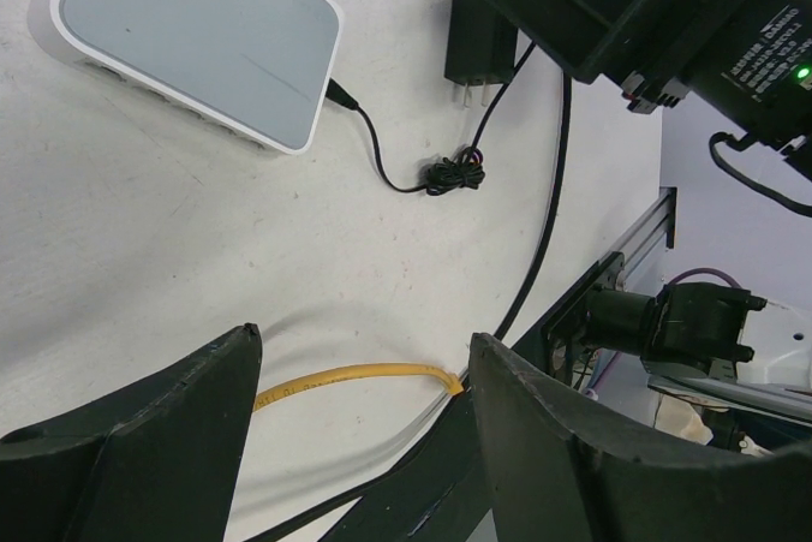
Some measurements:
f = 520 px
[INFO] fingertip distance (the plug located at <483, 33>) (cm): 23
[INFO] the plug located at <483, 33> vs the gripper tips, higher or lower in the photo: higher
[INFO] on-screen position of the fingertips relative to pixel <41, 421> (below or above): above
